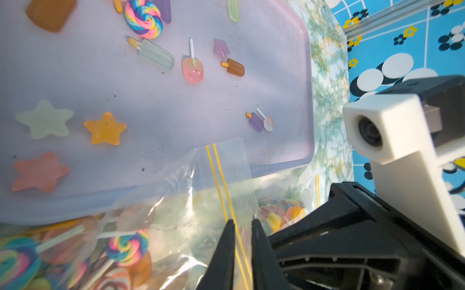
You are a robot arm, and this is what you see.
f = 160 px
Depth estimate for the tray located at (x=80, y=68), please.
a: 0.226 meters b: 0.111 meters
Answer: b
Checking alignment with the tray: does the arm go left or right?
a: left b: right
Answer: a
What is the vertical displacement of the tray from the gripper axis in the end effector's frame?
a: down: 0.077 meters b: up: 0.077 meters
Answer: b
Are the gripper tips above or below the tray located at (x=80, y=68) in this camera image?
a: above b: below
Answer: b
